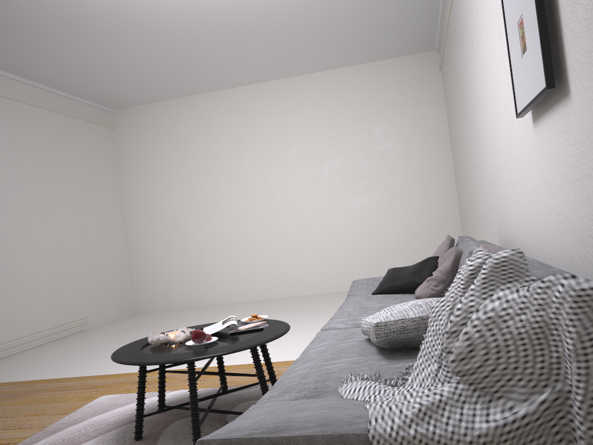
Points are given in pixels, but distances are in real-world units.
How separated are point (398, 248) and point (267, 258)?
1.94 metres

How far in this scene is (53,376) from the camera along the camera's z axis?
14.2ft

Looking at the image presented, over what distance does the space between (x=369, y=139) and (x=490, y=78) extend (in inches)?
158

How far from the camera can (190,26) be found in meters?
5.35

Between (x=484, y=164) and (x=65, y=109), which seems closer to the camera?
(x=484, y=164)

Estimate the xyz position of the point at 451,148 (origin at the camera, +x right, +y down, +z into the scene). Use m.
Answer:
(1.84, -1.02, 7.00)

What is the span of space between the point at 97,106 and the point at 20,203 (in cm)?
226

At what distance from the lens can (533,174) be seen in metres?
2.51

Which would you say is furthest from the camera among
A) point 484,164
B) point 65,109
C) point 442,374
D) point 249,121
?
point 249,121

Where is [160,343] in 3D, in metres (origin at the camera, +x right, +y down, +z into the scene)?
(-0.86, 0.66, 2.81)

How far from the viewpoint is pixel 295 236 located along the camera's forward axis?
758cm

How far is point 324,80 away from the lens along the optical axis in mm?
7464

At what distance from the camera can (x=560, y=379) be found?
1073mm

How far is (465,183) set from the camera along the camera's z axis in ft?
18.9

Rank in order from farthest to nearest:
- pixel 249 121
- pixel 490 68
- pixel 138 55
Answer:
pixel 249 121 → pixel 138 55 → pixel 490 68

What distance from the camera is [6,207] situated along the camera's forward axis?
577 cm

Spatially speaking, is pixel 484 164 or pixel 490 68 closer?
pixel 490 68

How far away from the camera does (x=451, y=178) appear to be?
7.14 m

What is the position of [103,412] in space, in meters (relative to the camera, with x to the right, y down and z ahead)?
(-1.29, 1.14, 3.09)

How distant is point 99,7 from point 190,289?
173 inches

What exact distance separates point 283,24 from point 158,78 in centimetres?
219

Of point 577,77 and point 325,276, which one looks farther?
point 325,276

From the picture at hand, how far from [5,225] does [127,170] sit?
255 centimetres
